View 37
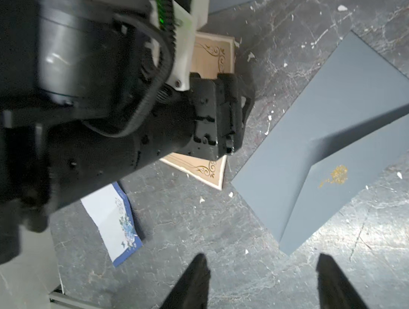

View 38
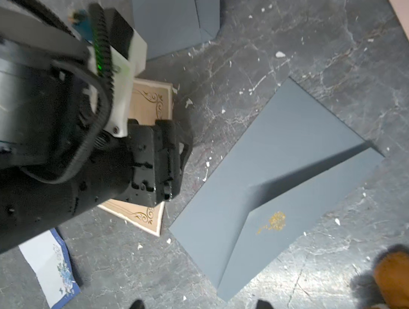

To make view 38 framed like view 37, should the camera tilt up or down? down
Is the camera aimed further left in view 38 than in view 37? no
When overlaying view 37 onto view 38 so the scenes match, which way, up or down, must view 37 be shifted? down
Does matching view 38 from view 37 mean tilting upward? yes
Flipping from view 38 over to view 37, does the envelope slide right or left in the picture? right
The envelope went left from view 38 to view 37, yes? no
